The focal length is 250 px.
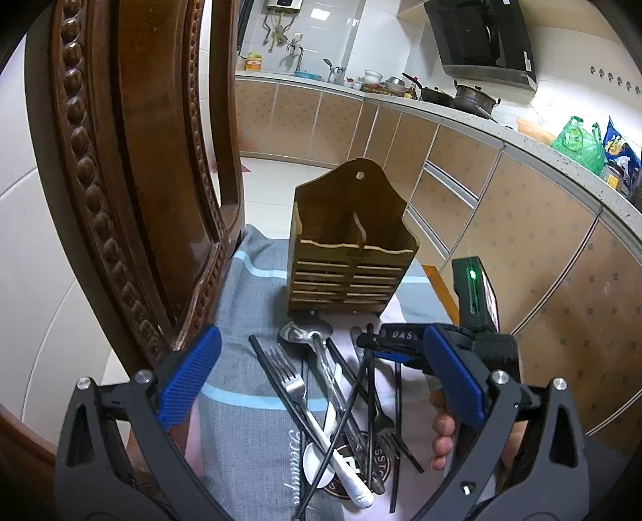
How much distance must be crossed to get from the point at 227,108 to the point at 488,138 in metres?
0.817

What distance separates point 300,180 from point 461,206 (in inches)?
51.46

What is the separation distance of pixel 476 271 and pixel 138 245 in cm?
26.7

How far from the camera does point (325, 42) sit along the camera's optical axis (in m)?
1.812

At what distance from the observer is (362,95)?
1787 mm

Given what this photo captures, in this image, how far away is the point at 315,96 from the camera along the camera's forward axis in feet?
5.861

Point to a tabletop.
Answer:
[435,280]

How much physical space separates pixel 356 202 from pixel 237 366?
0.770 feet

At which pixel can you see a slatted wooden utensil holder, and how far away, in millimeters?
(346, 261), 263 millimeters

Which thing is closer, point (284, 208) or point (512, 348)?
point (512, 348)

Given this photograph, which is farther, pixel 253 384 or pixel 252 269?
pixel 252 269

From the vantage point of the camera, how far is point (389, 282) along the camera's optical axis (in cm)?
29.6

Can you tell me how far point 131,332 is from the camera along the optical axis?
0.333 ft

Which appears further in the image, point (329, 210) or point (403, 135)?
point (403, 135)

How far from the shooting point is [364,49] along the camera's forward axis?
1.680 meters

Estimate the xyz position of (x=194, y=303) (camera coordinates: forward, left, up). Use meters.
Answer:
(0.189, 0.110, -0.043)

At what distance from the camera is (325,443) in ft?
0.613

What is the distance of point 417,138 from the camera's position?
3.541ft

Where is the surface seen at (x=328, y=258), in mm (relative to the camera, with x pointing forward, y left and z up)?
(257, -6, -5)
